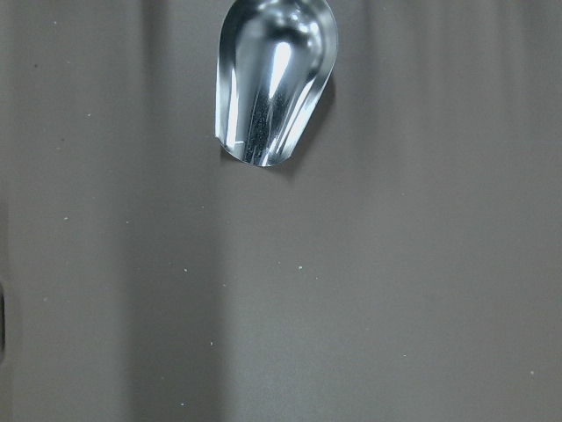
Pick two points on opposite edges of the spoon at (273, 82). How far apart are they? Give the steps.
True size ≈ 9.0 cm
Endpoints: (217, 80), (324, 84)
Size in pixels = √((324 - 217)² + (84 - 80)²) = 107 px
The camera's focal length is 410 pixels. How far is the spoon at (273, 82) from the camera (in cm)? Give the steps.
Distance from the camera = focal length · true size / size in pixels = 410 · 9.0 / 107 = 34.5 cm
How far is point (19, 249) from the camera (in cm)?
36.6
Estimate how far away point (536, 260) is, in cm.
36.0
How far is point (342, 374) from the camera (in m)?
0.360
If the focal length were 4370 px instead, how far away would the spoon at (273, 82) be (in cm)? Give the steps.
Distance from the camera = focal length · true size / size in pixels = 4370 · 9.0 / 107 = 367.6 cm
